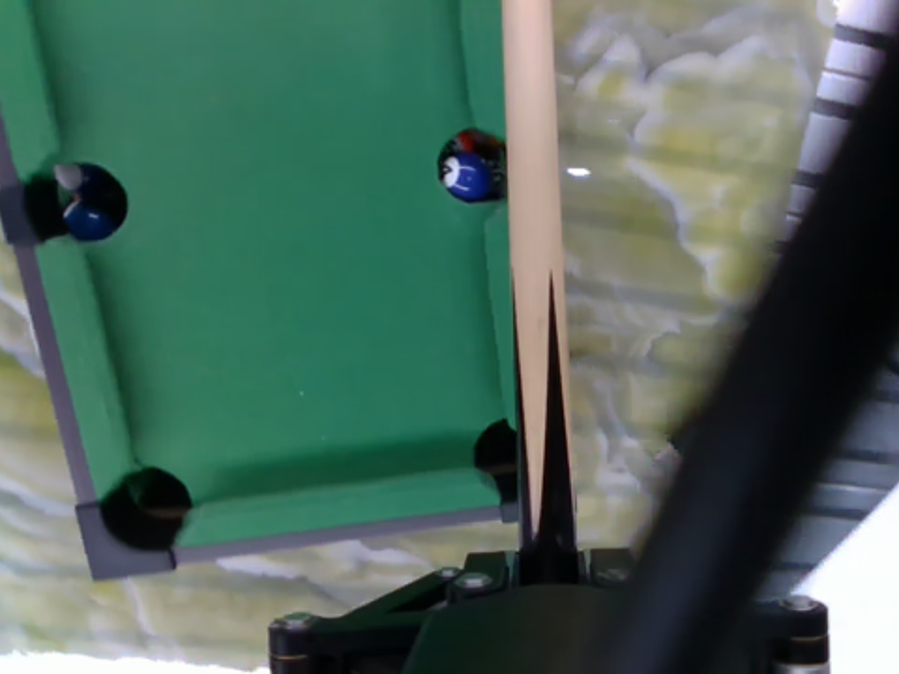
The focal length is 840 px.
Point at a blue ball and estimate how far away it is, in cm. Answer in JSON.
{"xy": [465, 171], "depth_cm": 40.6}
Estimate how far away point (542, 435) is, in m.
0.16
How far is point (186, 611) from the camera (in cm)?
49.9
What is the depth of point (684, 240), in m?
0.48
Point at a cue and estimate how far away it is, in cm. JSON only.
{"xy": [532, 131], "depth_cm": 16.5}
